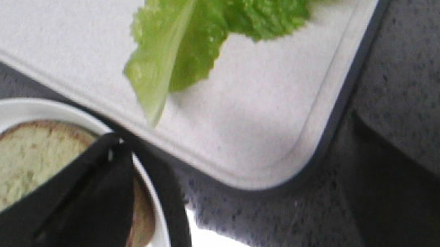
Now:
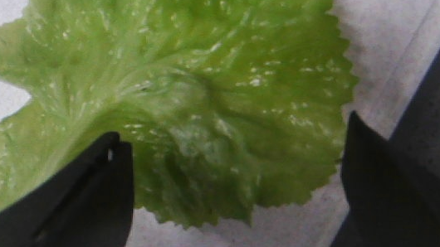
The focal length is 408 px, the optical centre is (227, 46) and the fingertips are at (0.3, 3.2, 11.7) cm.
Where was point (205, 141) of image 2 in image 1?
out of view
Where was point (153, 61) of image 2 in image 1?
out of view
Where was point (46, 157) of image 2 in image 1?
[183, 5]
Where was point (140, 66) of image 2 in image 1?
out of view
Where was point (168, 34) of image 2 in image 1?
out of view
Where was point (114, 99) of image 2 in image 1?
out of view
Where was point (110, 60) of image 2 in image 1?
out of view
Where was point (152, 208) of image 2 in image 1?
[249, 34]
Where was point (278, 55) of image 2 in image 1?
out of view
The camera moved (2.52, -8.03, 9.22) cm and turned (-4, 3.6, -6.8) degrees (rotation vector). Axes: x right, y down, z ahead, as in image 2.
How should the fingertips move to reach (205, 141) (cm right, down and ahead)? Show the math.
Match in image 1: out of view, so can't triangulate
Depth ≈ 12.6 cm
Right of the camera = (x - centre x) × depth / focal length = (205 - 227) × 12.6 / 408 = -0.7 cm
Down from the camera = (y - centre y) × depth / focal length = (141 - 46) × 12.6 / 408 = 2.9 cm
Offset = (right, down, depth) - fingertips = (-0.7, 2.9, 12.6) - (0.3, 3.2, 11.7) = (-1.0, -0.3, 0.9) cm
Would closing now pinch that exact spot? maybe
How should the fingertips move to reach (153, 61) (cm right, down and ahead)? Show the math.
Match in image 1: out of view, so can't triangulate
Depth ≈ 13.5 cm
Right of the camera = (x - centre x) × depth / focal length = (153 - 227) × 13.5 / 408 = -2.4 cm
Down from the camera = (y - centre y) × depth / focal length = (61 - 46) × 13.5 / 408 = 0.5 cm
Offset = (right, down, depth) - fingertips = (-2.4, 0.5, 13.5) - (0.3, 3.2, 11.7) = (-2.7, -2.7, 1.8) cm
Would closing now pinch that exact spot? no
